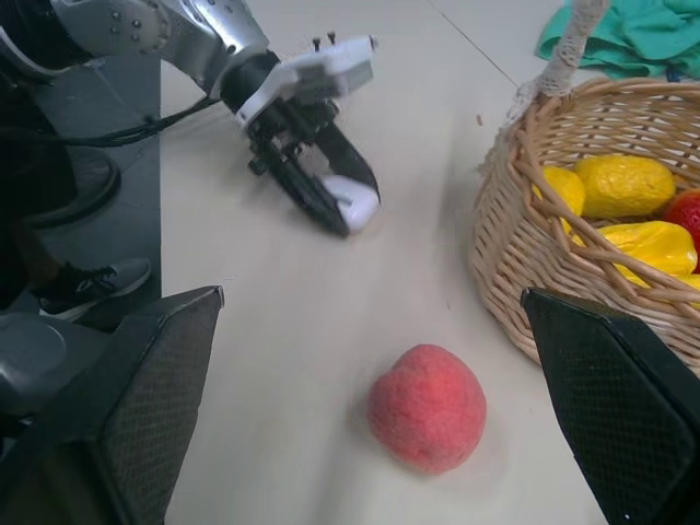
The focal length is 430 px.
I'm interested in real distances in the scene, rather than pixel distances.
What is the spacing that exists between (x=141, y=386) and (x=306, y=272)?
242 millimetres

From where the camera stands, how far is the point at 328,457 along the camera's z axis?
227 mm

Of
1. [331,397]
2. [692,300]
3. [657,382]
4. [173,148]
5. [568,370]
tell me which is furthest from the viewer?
[173,148]

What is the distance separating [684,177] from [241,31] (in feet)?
1.082

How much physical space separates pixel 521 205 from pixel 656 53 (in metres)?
0.431

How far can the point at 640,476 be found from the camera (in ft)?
0.206

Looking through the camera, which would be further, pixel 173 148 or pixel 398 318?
pixel 173 148

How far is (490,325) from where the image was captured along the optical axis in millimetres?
277

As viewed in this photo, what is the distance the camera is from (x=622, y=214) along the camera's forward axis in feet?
1.022

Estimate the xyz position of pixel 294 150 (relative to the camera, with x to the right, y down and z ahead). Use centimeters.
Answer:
(-3.3, -7.6, 29.5)

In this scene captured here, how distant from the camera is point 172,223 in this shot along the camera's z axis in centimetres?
33.3

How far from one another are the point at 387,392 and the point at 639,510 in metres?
0.140

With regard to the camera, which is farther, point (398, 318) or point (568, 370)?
point (398, 318)

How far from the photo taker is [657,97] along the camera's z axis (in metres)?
0.290

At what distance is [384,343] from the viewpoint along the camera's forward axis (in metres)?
0.269

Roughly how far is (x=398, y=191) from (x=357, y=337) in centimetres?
14.1

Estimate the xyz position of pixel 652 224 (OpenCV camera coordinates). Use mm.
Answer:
(186, -22, 256)

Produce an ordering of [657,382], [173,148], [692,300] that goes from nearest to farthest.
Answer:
[657,382]
[692,300]
[173,148]

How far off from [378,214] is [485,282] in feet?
0.335

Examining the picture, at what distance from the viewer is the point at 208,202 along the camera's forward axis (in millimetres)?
348

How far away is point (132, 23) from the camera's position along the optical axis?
0.262 metres

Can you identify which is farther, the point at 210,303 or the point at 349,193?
the point at 349,193

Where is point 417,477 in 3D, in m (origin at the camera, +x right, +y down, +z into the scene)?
(0.038, 0.111, 0.221)
